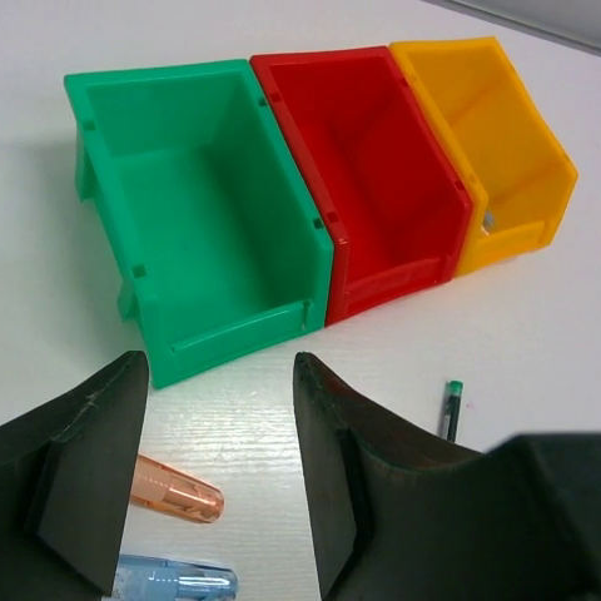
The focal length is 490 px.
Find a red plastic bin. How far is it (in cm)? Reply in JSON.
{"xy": [391, 197], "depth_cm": 38.6}
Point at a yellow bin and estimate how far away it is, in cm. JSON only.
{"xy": [516, 172], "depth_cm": 41.2}
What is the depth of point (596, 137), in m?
0.540
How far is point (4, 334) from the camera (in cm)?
29.3
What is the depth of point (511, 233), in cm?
38.2
